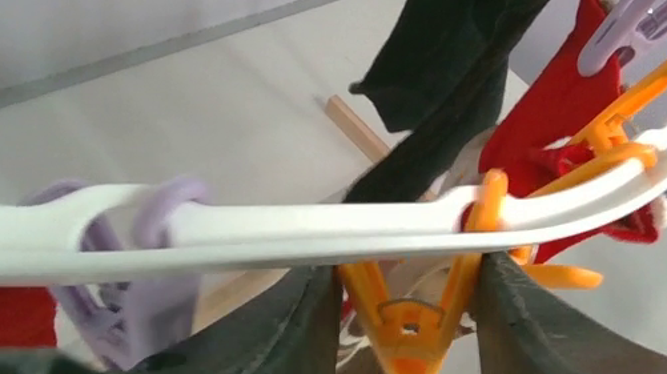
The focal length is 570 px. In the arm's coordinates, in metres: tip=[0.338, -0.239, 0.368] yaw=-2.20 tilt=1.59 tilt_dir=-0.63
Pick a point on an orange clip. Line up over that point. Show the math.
Orange clip: pixel (420, 332)
Going straight down, the gripper lands: below the picture
Offset right in the picture ≈ 0.002 m
Offset up in the picture ≈ -0.025 m (measured parallel to the ground, though from here the point appears above the landing spot)
Picture right, in the arm's axes = (cos(yaw), sin(yaw)) = (cos(-2.20), sin(-2.20)) = (-0.589, -0.808)
Picture up, in the arm's axes = (-sin(yaw), cos(yaw)) = (0.808, -0.589)
Move = offset right · picture right + offset up · picture up = 0.002 · (-0.589, -0.808) + (-0.025) · (0.808, -0.589) = (-0.021, 0.013) m
Goal = tip + move = (0.338, -0.239) + (-0.021, 0.013) = (0.317, -0.226) m
Distance to move = √((-0.021)² + 0.013²) = 0.025 m
Already lined up (within 0.02 m)? 0.025 ≥ 0.02, so no
